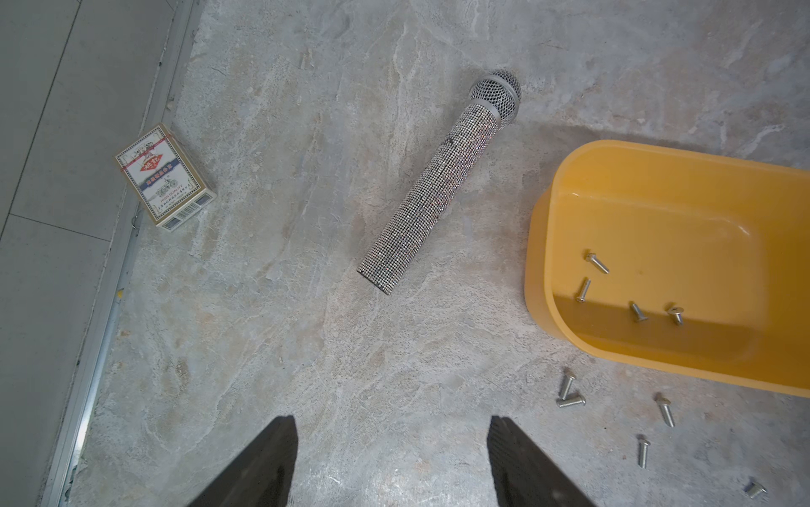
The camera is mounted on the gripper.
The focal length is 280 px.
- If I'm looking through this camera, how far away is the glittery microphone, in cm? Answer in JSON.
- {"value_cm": 26.0}
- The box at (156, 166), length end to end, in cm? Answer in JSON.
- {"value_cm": 9.0}
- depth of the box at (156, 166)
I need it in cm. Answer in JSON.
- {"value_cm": 28.1}
